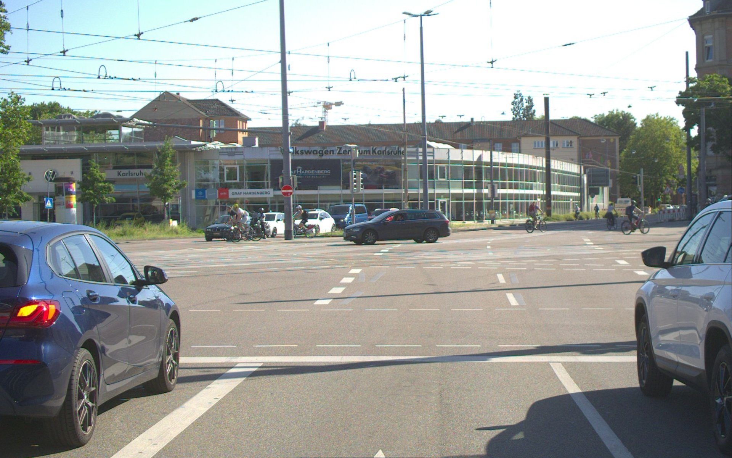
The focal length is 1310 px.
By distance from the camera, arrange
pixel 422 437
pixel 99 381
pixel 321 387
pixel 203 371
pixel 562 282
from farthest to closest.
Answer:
pixel 562 282 > pixel 203 371 > pixel 321 387 > pixel 422 437 > pixel 99 381

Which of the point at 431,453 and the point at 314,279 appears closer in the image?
the point at 431,453

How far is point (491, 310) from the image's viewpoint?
20.8m

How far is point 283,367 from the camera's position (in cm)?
1308

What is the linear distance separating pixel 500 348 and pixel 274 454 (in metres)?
7.04

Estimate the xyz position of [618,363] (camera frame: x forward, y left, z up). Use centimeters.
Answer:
(1360, -266, -144)

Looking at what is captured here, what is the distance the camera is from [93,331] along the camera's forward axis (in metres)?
8.25

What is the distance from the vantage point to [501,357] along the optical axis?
14137mm

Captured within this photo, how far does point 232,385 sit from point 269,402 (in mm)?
1239

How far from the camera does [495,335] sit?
54.3ft

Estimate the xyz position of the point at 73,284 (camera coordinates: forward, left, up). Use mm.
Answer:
(8222, 1829, -379)

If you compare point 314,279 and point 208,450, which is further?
point 314,279

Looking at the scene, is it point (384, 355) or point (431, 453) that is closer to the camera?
point (431, 453)

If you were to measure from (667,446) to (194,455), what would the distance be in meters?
3.15

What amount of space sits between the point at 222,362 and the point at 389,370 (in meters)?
1.82

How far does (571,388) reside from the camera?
38.1 ft

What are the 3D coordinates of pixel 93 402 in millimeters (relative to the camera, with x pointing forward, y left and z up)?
(8340, 1721, -1130)

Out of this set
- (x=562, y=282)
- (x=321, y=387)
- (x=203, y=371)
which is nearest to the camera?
(x=321, y=387)

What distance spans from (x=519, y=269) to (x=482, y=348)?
1720cm

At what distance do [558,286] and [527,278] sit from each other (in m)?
2.33

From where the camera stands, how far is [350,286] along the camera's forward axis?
26876 mm

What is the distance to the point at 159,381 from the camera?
10.9m

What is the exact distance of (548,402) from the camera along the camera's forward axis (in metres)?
10.8
